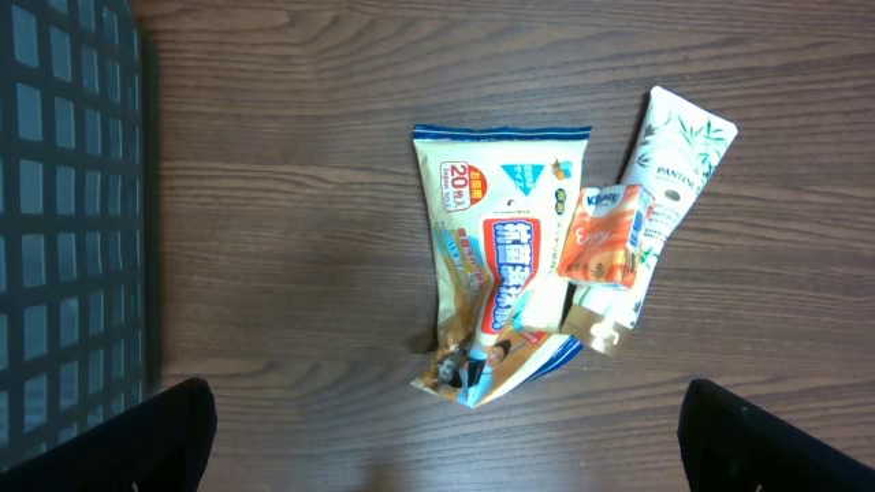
Guess the length of the orange packet.
Answer:
about 82 millimetres
How wide is the orange packet from the gripper's point of view?
Answer:
about 51 millimetres
